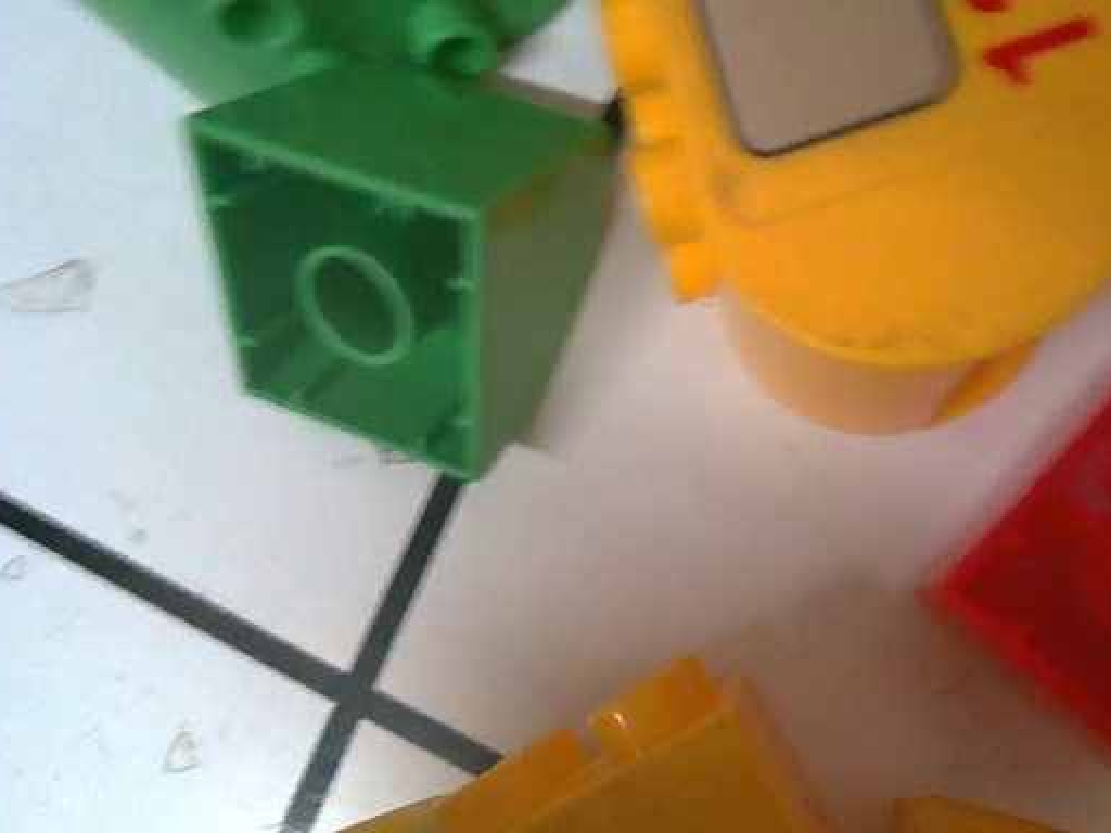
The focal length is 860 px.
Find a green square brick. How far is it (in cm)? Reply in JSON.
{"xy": [335, 168], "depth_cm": 7.7}
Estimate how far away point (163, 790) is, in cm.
10.9
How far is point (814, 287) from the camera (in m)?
0.069
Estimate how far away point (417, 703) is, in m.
0.104
